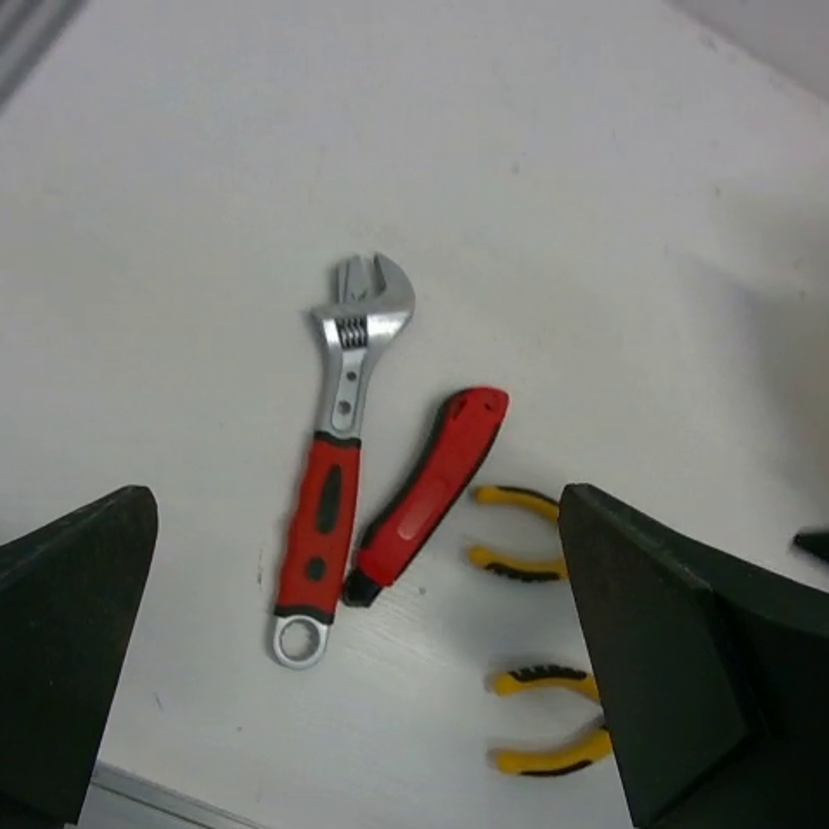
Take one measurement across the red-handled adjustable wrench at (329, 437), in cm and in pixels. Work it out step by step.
Actual size ≈ 24.9 cm
Endpoints: (273, 654), (377, 255)
Size in pixels = √((377 − 273)² + (654 − 255)²) = 412 px
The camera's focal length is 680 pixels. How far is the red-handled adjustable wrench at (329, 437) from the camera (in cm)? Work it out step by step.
Distance = focal length × actual size / size in pixels = 680 × 24.9 / 412 = 41.1 cm
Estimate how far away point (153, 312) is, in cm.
39.8
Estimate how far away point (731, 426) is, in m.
0.488
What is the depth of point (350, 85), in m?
0.473
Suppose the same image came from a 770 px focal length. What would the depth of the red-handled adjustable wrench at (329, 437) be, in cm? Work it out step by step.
Distance = focal length × actual size / size in pixels = 770 × 24.9 / 412 = 46.5 cm
